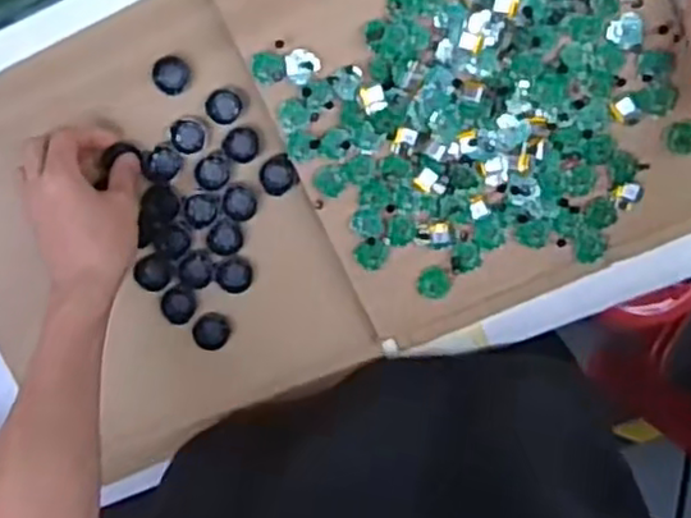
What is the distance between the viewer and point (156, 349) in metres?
0.746

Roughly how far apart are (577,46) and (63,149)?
380 millimetres

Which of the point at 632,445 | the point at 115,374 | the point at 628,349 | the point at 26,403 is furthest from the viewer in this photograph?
the point at 632,445

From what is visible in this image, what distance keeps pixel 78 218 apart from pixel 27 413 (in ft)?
0.453

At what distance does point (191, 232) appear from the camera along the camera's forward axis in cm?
64.8

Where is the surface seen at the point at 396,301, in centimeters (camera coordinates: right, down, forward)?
(3.8, 3.1, 64.3)

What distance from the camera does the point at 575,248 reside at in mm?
625

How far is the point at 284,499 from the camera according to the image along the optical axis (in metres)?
0.488

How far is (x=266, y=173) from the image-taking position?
0.635 meters

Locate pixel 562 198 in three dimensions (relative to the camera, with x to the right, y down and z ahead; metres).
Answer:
(0.158, -0.046, 0.612)

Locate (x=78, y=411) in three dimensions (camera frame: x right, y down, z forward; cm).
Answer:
(-16.6, 9.4, 50.5)

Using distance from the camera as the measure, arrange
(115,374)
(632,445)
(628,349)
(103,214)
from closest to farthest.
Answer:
(103,214) → (115,374) → (628,349) → (632,445)

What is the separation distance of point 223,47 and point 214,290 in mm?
196

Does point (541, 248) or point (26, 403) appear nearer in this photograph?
point (26, 403)

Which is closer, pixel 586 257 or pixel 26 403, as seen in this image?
pixel 26 403

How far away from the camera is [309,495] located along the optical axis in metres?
0.487

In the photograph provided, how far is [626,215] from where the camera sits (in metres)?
0.625

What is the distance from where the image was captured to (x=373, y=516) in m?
0.441

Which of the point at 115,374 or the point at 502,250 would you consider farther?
the point at 115,374

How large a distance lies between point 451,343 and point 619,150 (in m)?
0.197

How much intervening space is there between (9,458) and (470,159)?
0.366 meters

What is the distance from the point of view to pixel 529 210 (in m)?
0.615

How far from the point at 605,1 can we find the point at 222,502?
1.402 feet
